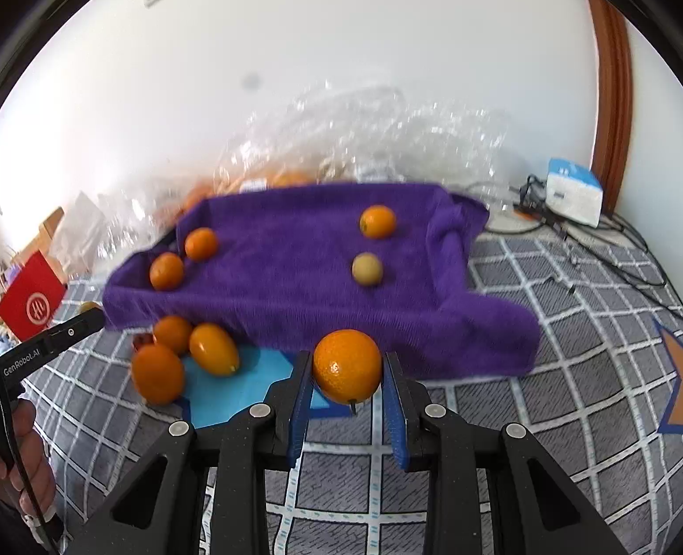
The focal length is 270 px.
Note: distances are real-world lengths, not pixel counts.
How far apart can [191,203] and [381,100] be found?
0.34 meters

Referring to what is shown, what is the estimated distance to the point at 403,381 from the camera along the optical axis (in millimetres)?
88

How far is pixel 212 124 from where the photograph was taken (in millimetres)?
402

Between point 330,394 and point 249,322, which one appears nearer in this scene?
point 330,394

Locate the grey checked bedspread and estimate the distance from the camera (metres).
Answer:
(539, 431), 0.101 metres

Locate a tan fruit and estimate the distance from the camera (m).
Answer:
(367, 268), 0.199 m

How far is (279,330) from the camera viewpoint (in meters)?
0.17

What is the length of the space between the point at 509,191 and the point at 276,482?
40.0 centimetres

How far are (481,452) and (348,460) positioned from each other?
3.24 inches

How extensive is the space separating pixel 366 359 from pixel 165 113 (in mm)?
582

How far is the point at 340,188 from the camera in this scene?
1.017ft

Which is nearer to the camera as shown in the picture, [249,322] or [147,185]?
[249,322]

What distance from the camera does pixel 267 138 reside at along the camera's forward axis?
37.8cm

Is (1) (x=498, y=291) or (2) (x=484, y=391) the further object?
(1) (x=498, y=291)

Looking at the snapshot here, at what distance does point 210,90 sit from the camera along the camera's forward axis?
1.174 feet

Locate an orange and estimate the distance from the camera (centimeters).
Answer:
(347, 366), 10.1 centimeters

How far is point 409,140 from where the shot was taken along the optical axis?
338mm

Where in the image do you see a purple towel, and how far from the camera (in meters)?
[298, 273], 0.236 meters

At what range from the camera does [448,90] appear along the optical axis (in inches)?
12.98

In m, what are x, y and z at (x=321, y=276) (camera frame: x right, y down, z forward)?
(-0.017, -0.001, 0.228)

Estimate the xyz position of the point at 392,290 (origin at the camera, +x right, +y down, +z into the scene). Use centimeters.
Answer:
(3.9, 1.0, 20.2)
